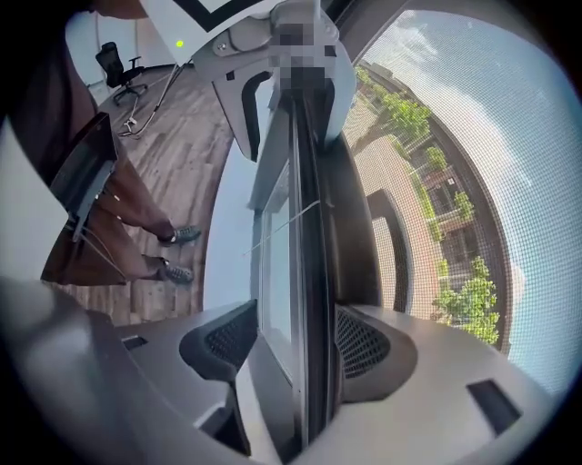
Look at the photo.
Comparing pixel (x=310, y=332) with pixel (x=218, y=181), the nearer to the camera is pixel (x=310, y=332).
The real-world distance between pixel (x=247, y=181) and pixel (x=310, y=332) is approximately 44 in.
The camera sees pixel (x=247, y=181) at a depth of 40 in.
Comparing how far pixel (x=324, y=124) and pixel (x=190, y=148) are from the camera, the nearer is pixel (x=324, y=124).
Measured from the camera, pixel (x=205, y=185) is 38 in away.
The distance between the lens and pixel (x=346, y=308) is 4 in.
